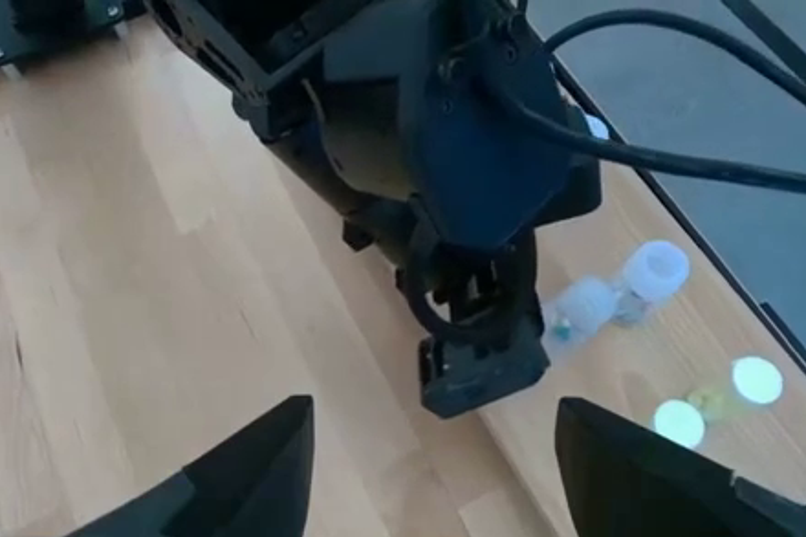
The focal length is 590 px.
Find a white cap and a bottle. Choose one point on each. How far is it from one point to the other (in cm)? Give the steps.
White cap: at (656, 272), depth ≈ 34.7 cm
Bottle: at (583, 308), depth ≈ 38.2 cm
Gap across the image ≈ 3.7 cm
Depth gap = 38.2 − 34.7 = 3.5 cm
Distance = √(gap across the image² + depth gap²) = √(3.7² + 3.5²) = 5.1 cm
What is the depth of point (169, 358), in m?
0.444
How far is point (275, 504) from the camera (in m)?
0.081
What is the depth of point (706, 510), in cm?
6.6
